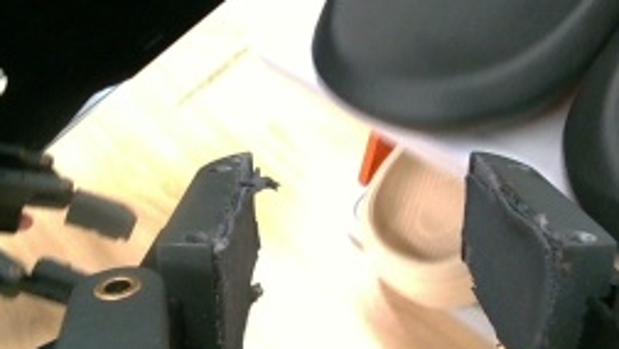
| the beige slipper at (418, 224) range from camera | 11 inches |
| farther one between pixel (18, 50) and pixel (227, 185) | pixel (18, 50) |
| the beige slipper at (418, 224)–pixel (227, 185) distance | 8 inches |
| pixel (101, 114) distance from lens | 19 inches |
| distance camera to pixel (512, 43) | 7 inches |
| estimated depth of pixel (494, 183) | 4 inches |
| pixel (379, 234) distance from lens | 11 inches |
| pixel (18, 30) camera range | 44 inches |
